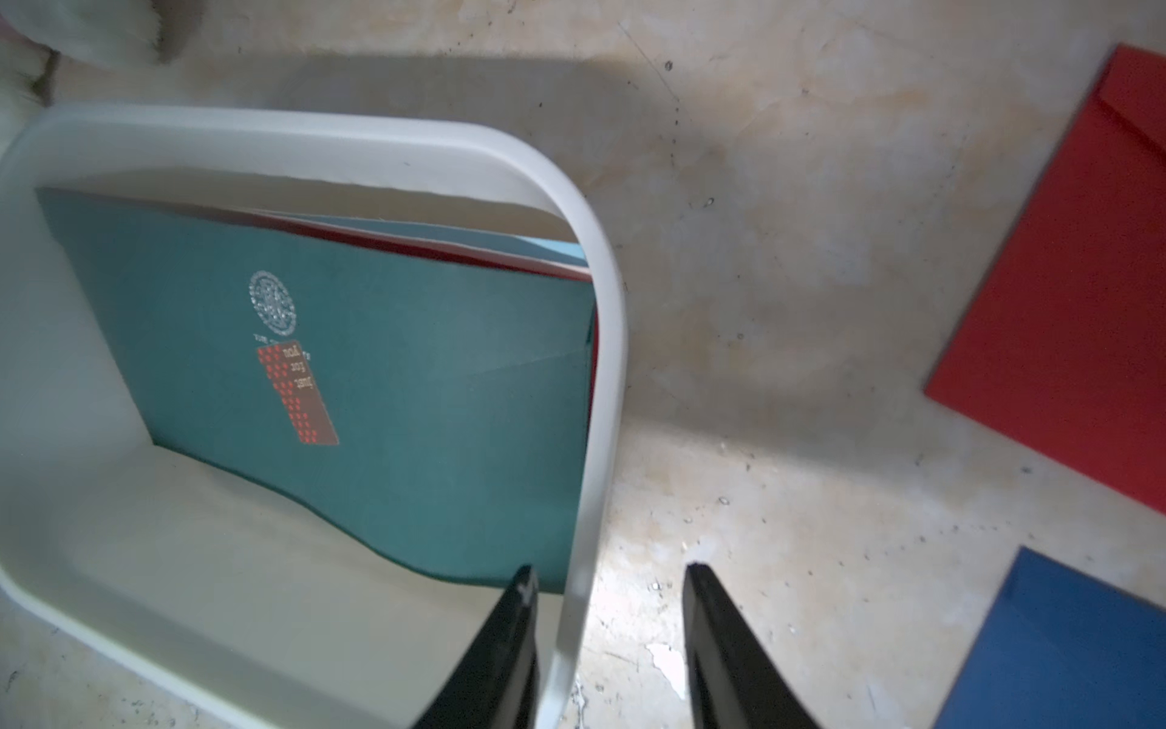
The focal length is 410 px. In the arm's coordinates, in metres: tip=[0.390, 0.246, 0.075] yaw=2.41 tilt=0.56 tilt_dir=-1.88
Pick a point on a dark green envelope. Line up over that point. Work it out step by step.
Dark green envelope: at (440, 378)
Where the gripper would land: (639, 506)
Gap right in the image ≈ -0.055 m
Gap up in the image ≈ 0.045 m
Image right, in the arm's axes = (cos(yaw), sin(yaw)) = (cos(2.41), sin(2.41)) = (-0.744, 0.668)
Image up, in the arm's axes = (-sin(yaw), cos(yaw)) = (-0.668, -0.744)
Move = gap right × image right + gap up × image up = -0.055 × (-0.744, 0.668) + 0.045 × (-0.668, -0.744) = (0.011, -0.070) m
Goal = tip + move = (0.390, 0.246) + (0.011, -0.070) = (0.401, 0.176) m
Distance to move = √(0.011² + (-0.070)²) = 0.071 m
Lined up before moving (within 0.02 m)? 0.071 ≥ 0.02, so no
